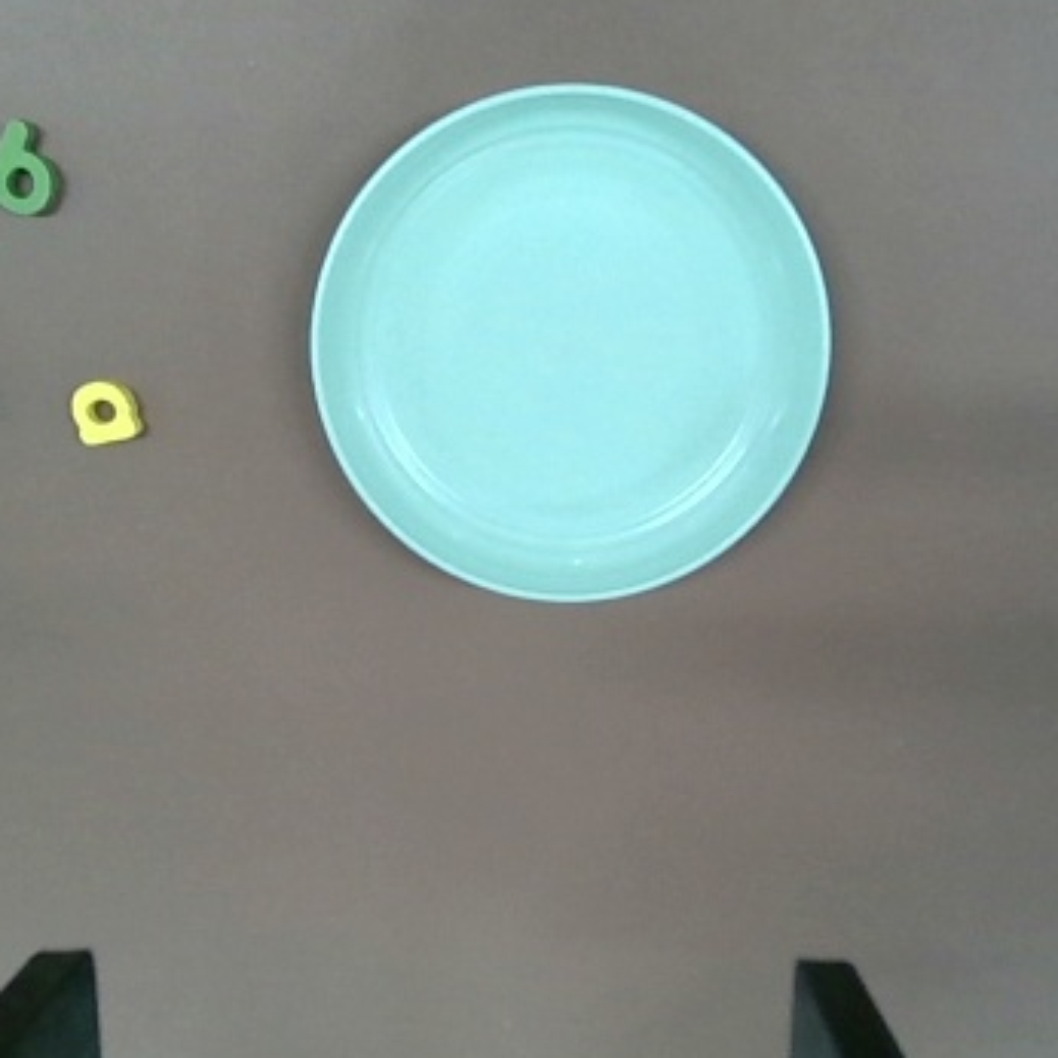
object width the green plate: 19.8 cm
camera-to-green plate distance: 47.4 cm
